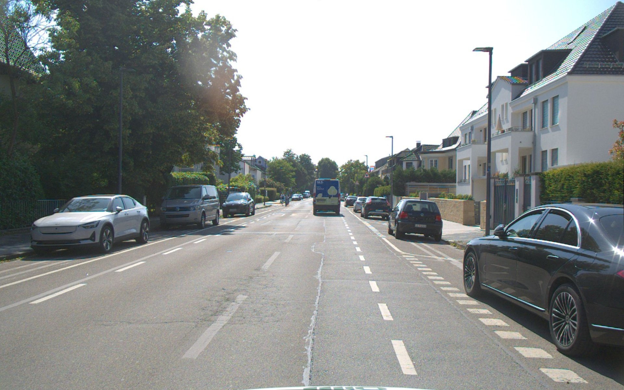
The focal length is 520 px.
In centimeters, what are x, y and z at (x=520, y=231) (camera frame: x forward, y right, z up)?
(736, 285, -53)

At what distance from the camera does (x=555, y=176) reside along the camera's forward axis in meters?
17.4

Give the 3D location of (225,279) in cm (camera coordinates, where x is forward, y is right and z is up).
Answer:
(929, -163, -148)

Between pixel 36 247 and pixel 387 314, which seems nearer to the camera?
pixel 387 314

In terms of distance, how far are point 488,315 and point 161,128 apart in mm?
21967

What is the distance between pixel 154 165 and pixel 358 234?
38.0 ft

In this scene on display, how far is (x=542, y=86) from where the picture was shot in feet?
108

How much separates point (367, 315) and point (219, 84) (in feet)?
75.5

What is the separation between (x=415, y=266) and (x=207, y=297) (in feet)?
17.7

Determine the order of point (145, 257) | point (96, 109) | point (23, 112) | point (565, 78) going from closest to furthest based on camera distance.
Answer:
point (145, 257) < point (23, 112) < point (96, 109) < point (565, 78)

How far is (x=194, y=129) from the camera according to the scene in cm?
2624

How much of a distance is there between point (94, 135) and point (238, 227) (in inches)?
440

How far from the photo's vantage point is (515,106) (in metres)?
37.3

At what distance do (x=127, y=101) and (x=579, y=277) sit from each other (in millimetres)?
22886

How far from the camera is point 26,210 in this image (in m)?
18.8

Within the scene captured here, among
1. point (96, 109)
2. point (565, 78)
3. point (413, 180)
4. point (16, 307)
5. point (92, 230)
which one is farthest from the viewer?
point (413, 180)

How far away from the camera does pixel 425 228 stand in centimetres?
1885

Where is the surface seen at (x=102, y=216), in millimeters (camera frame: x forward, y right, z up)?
(13682, -5600, -622)

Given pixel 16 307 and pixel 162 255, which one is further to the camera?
pixel 162 255

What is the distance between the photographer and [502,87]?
40.5 metres

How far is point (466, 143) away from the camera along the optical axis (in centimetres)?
4580

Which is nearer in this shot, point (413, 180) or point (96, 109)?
point (96, 109)

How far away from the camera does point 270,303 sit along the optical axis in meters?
7.44
